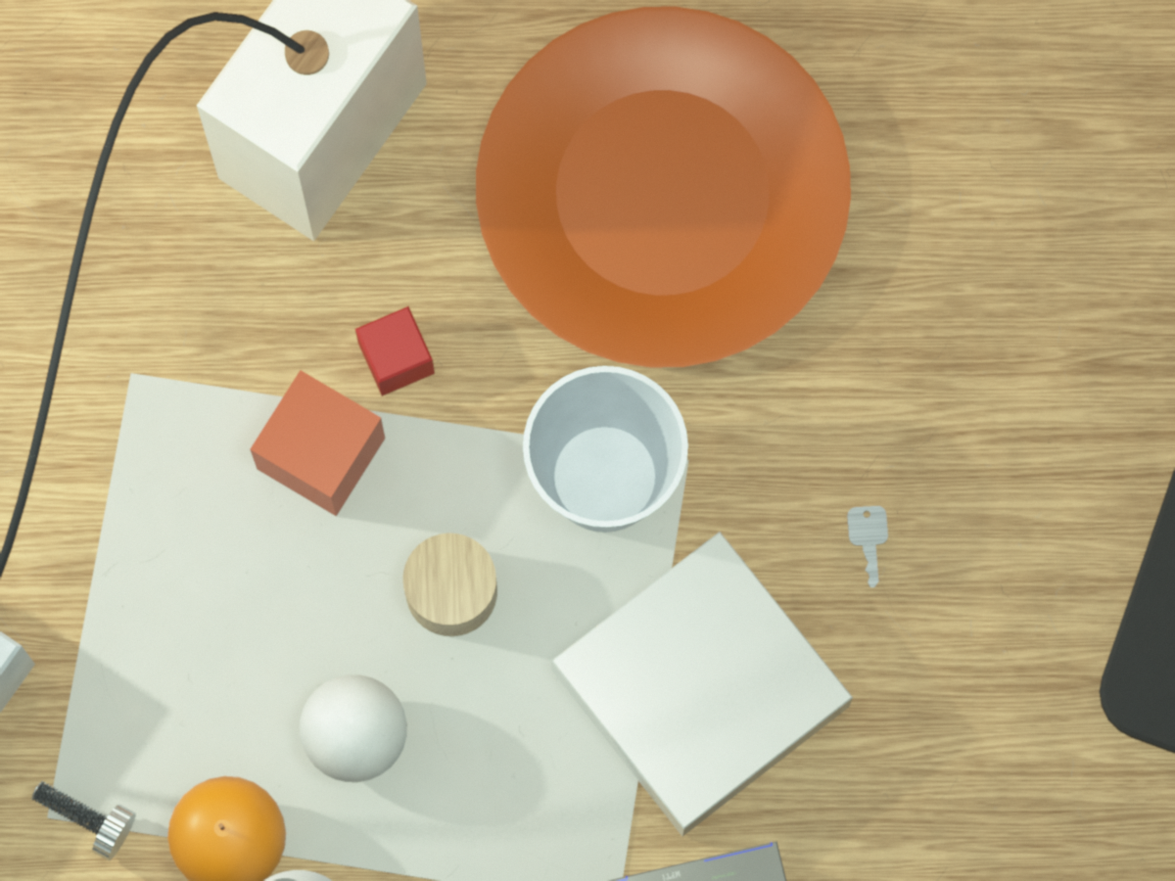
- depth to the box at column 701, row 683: 2.24 m.
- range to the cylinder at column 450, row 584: 2.25 m.
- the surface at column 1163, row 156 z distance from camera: 2.34 m.
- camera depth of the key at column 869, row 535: 2.29 m.
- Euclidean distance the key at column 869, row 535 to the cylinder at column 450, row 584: 0.23 m.
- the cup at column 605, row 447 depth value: 2.30 m.
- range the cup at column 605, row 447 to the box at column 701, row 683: 0.15 m.
